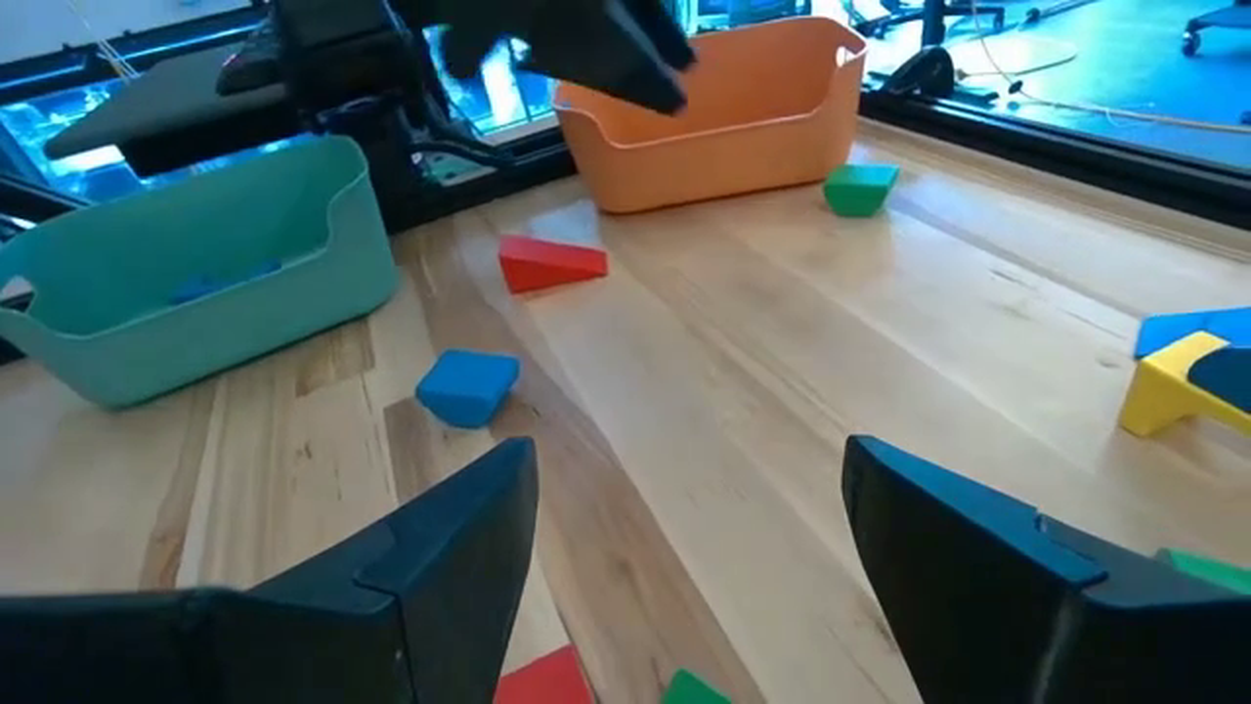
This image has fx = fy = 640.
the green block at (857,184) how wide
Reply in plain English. Approximately 0.036m.
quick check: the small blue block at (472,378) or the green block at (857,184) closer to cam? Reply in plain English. The small blue block, by the look of it.
